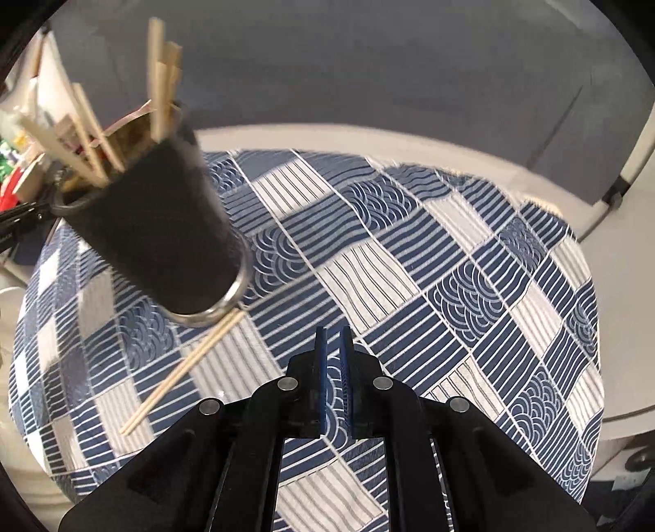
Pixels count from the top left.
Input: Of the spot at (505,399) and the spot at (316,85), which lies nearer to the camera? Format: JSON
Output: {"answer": "spot at (505,399)"}
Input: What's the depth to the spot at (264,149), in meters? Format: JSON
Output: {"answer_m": 0.33}
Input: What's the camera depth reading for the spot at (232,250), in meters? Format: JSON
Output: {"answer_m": 0.21}
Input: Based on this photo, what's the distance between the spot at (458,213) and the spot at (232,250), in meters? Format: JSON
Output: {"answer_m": 0.26}
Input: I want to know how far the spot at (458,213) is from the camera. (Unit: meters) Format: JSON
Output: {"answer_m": 0.27}
